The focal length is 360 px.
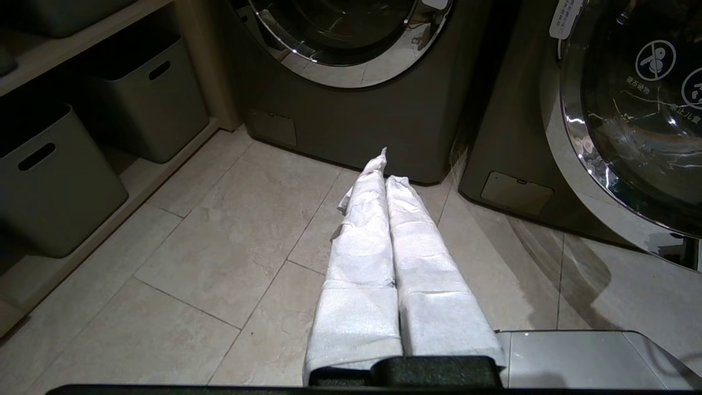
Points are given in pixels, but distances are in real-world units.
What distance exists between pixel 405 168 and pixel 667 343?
743 millimetres

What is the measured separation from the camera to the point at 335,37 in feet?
2.814

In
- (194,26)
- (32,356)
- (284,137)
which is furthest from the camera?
(284,137)

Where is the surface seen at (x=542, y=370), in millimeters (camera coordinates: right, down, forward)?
(293, 258, 553)

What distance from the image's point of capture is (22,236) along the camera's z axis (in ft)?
2.759

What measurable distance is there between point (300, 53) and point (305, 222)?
447mm

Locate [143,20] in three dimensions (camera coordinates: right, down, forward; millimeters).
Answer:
(-586, -512, 1039)

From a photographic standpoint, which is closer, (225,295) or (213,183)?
(225,295)

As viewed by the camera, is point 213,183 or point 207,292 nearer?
point 207,292

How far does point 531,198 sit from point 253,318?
775 millimetres

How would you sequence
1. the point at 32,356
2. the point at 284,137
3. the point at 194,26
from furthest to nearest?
1. the point at 284,137
2. the point at 194,26
3. the point at 32,356

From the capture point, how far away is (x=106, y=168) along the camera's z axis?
3.020 ft

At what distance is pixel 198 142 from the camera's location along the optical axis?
3.977 ft

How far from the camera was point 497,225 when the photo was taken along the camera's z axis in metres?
1.033

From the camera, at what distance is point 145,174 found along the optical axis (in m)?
1.085

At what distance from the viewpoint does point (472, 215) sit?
105.6 cm

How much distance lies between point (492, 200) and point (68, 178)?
107.2 centimetres

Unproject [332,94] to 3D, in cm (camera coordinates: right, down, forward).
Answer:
(-4.6, -28.1, 96.4)

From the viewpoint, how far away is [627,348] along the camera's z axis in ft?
1.874

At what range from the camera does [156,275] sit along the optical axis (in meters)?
0.938

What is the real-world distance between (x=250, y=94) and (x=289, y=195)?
0.319 meters

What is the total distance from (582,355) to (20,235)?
1162mm

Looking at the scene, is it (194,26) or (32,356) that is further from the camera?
(194,26)
